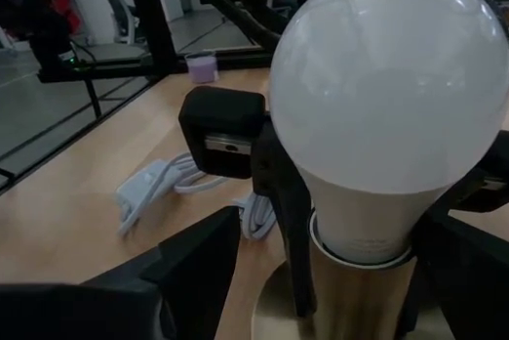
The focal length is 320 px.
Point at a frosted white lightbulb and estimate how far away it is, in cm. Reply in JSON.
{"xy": [389, 79], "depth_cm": 6.6}
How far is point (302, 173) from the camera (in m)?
0.081
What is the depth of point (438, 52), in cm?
6.6
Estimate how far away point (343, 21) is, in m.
0.071
